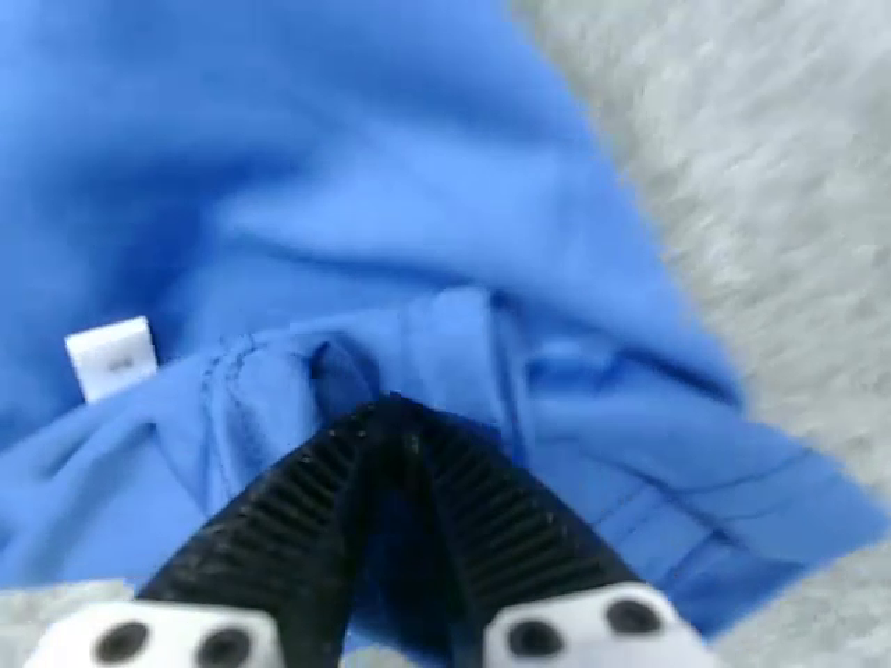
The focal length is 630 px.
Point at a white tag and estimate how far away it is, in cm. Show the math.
Pixel: (116, 356)
Opposite edges: (73, 371), (153, 345)
Size in pixels = sqrt((153 - 73)^2 + (371 - 345)^2) = 84 px
Physical size ≈ 1.8 cm
Distance = focal length * physical size / size in pixels = 630 * 1.8 / 84 = 13.5 cm
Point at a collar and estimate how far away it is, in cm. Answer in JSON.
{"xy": [460, 336], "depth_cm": 12.8}
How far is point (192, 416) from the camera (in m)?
0.136
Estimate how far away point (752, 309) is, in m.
0.140
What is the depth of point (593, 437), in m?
0.135
